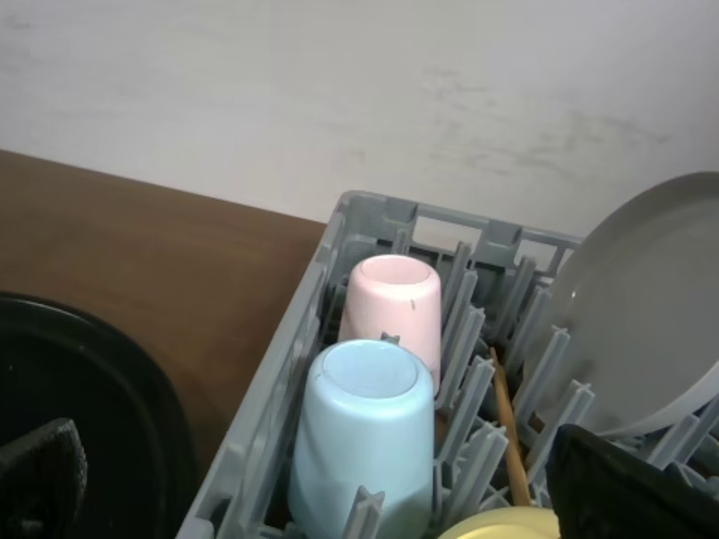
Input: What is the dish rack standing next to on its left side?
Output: The dish rack is next to a round black plate.
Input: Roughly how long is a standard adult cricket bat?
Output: Just under one metre
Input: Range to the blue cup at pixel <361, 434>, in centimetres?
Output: 21.1 centimeters
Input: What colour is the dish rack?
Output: Grey
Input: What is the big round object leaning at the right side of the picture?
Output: A plate
